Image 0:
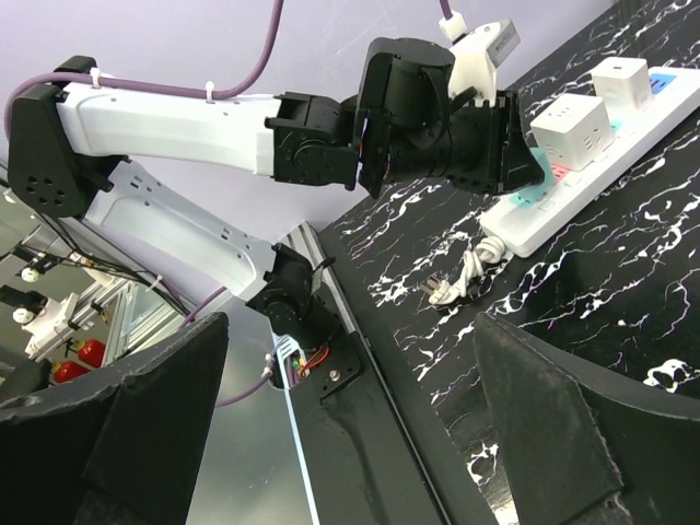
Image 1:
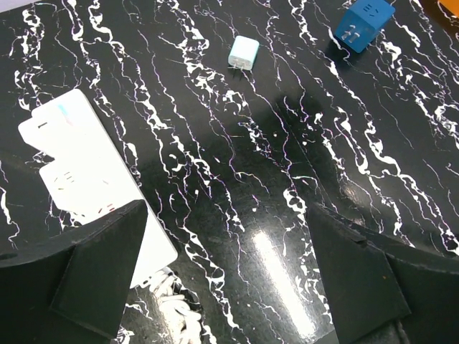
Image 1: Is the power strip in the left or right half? left
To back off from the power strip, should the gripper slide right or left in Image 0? left
